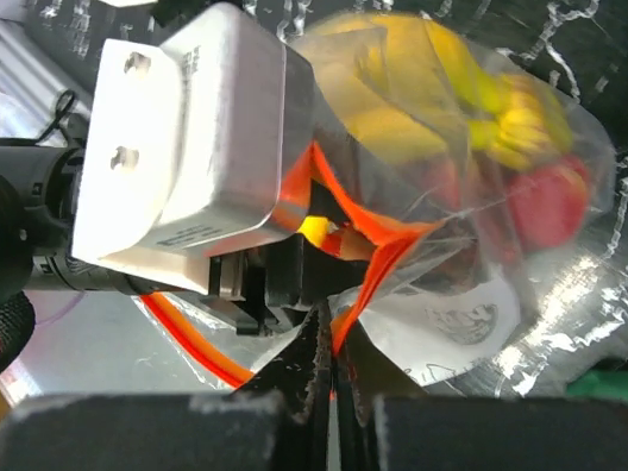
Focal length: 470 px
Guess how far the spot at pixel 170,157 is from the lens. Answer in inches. 3.9 in.
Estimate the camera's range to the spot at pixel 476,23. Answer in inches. 11.0 in.
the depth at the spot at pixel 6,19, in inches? 24.5 in.
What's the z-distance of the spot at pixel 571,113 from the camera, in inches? 9.7 in.
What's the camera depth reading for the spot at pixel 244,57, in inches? 3.8 in.
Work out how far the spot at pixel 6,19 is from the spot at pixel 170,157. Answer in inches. 27.1 in.
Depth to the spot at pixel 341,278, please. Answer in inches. 6.5 in.
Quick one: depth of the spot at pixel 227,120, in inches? 3.7 in.
